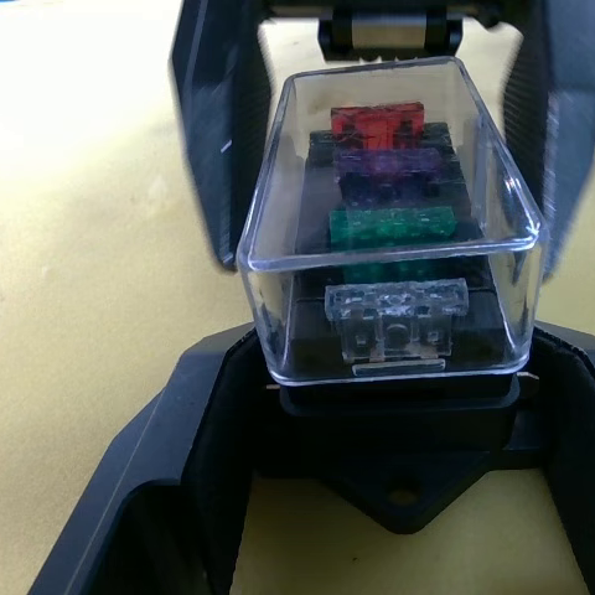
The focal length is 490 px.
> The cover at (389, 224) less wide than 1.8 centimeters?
Nope
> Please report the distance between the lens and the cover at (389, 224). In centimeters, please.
7.2 centimeters
